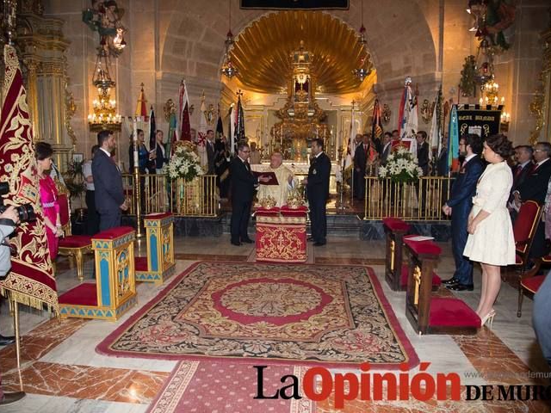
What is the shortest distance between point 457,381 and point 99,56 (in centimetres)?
1040

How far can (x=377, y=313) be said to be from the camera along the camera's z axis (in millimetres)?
4923

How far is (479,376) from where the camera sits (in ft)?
11.5

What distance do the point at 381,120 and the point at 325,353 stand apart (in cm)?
1116

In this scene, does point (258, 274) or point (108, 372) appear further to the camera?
point (258, 274)

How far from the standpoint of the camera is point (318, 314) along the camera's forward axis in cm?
487

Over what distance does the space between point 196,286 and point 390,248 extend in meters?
2.83

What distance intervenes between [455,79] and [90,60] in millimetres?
9868

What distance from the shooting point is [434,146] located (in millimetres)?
10235

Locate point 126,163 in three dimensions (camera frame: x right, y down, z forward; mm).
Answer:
(-4124, -1207, 11717)

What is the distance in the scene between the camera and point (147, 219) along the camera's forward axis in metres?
6.10

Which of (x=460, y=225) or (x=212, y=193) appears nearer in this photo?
(x=460, y=225)

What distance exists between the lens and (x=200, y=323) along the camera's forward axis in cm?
459

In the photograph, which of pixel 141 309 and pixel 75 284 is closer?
pixel 141 309

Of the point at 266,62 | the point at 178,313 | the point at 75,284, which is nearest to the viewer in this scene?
the point at 178,313

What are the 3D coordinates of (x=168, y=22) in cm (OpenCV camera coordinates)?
(-316, -541, 1243)

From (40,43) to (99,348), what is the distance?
8.00 m

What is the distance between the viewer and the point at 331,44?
1539cm

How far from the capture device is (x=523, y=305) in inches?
209

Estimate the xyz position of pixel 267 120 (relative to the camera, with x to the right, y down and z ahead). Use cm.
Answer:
(-35, -365, 1781)

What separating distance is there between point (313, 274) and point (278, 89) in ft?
42.3

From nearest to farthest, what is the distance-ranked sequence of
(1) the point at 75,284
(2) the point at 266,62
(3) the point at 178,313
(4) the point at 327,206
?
(3) the point at 178,313, (1) the point at 75,284, (4) the point at 327,206, (2) the point at 266,62

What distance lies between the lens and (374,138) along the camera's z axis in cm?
1332
